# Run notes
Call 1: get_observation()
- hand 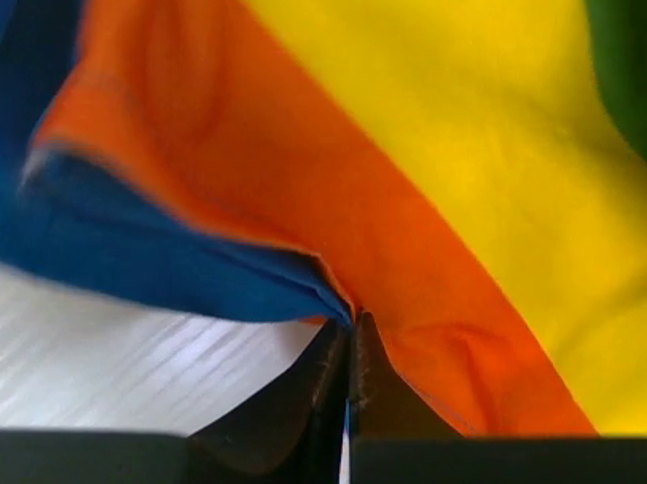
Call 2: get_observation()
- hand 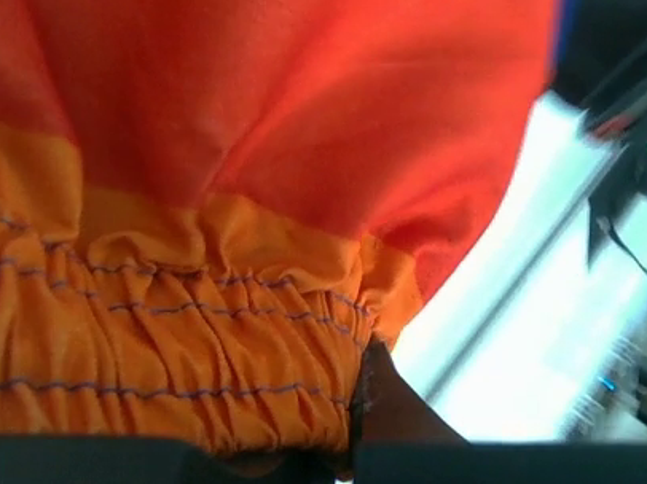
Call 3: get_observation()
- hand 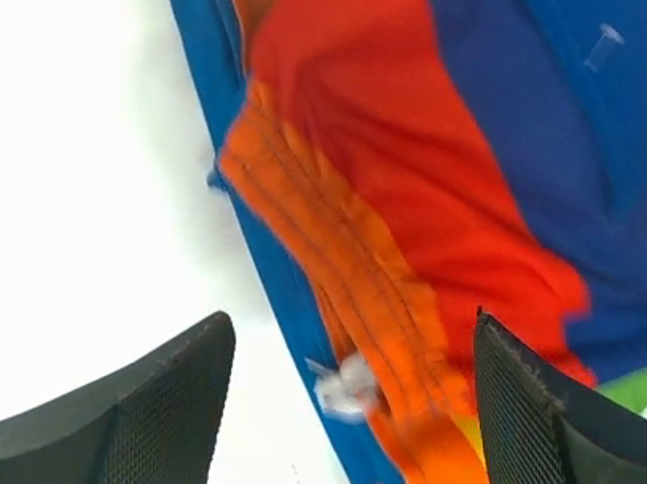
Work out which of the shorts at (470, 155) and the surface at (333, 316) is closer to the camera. The shorts at (470, 155) is closer to the camera.
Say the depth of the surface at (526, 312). It's 25.9 cm away.
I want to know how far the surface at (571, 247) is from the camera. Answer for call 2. Depth: 61.3 cm.
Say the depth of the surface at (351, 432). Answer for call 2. About 8.2 cm.
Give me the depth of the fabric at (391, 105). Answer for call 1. Estimated at 15.5 cm.
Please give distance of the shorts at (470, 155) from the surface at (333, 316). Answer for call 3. Somewhere around 9.9 cm.
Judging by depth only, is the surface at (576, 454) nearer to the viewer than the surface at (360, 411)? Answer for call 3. yes
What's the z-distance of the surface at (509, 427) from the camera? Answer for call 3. 10.8 cm.
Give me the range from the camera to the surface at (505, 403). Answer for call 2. Close to 68.5 cm.
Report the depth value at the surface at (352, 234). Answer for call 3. About 24.0 cm from the camera.
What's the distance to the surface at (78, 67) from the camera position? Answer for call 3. The surface at (78, 67) sits about 25.9 cm away.
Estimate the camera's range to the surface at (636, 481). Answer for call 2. 3.1 cm.
